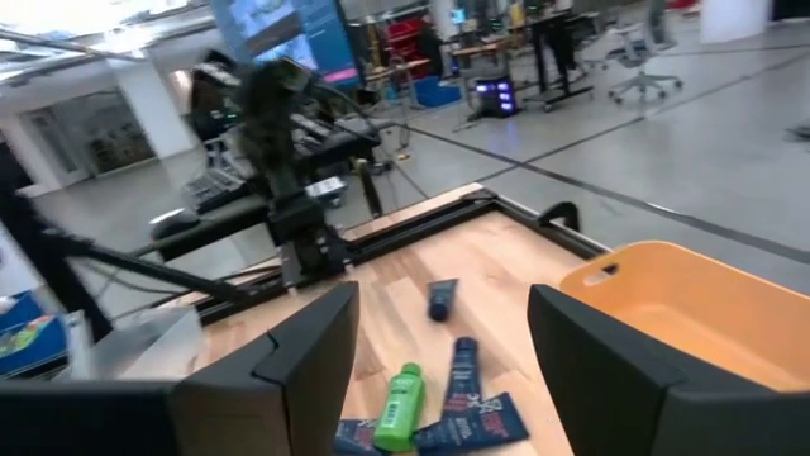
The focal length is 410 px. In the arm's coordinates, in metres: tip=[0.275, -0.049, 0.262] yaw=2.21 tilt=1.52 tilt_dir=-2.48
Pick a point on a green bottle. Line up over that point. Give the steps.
Green bottle: pixel (401, 404)
Spot straight below the gripper: below the picture
Error right in the picture ≈ -0.086 m
Error up in the picture ≈ 0.216 m
Picture right, in the arm's axes = (cos(yaw), sin(yaw)) = (cos(2.21), sin(2.21)) = (-0.597, 0.803)
Picture up, in the arm's axes = (-sin(yaw), cos(yaw)) = (-0.803, -0.597)
Move = error right × picture right + error up × picture up = -0.086 × (-0.597, 0.803) + 0.216 × (-0.803, -0.597) = (-0.122, -0.198) m
Target = tip + move = (0.275, -0.049) + (-0.122, -0.198) = (0.153, -0.247) m
Length of the move = √((-0.122)² + (-0.198)²) = 0.233 m
Lined up to begin with (within 0.02 m)? 0.233 ≥ 0.02, so no
